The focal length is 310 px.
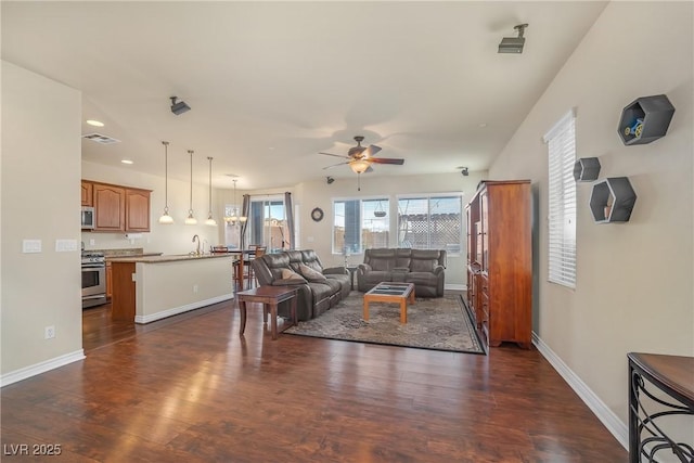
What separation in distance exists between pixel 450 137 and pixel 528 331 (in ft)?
9.56

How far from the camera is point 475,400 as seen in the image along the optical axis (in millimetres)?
2355

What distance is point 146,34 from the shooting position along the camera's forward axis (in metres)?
2.32

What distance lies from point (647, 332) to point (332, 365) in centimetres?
235

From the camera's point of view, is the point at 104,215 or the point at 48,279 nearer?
the point at 48,279

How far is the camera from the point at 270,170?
7016 millimetres

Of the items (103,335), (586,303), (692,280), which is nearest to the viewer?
(692,280)

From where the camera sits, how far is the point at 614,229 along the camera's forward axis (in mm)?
2004

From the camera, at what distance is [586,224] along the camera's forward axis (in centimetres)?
234

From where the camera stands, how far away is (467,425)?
205 cm

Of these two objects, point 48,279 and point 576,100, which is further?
point 48,279

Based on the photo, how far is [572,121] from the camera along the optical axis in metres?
2.62

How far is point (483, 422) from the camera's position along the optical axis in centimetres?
208

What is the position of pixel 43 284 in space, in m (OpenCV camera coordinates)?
(-2.92, 0.51, 2.94)

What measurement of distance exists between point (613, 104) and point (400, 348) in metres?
2.82

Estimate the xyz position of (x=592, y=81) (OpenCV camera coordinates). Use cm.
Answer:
(183, -111, 228)

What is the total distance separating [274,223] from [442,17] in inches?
320

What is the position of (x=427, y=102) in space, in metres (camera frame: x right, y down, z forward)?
(0.92, -1.47, 3.47)

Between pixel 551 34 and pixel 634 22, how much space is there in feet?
1.93

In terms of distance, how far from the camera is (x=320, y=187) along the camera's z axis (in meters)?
8.43

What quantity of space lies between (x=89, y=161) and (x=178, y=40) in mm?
5407

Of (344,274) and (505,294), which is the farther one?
(344,274)

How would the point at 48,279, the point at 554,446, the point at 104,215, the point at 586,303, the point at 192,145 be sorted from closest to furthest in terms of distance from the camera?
the point at 554,446
the point at 586,303
the point at 48,279
the point at 192,145
the point at 104,215
